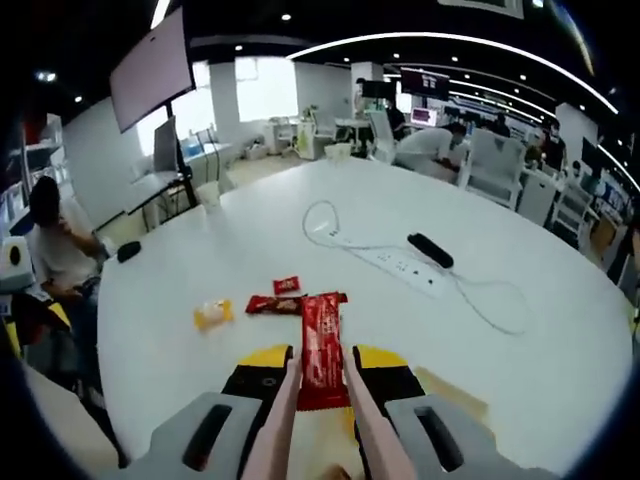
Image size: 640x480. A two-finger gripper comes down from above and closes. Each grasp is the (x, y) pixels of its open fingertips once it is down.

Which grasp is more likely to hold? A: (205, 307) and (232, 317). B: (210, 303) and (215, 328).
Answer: B

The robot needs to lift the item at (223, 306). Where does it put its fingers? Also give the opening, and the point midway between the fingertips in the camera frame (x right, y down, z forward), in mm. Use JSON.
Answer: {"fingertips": [[208, 301], [209, 336]], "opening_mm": 73, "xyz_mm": [-183, 113, 291]}

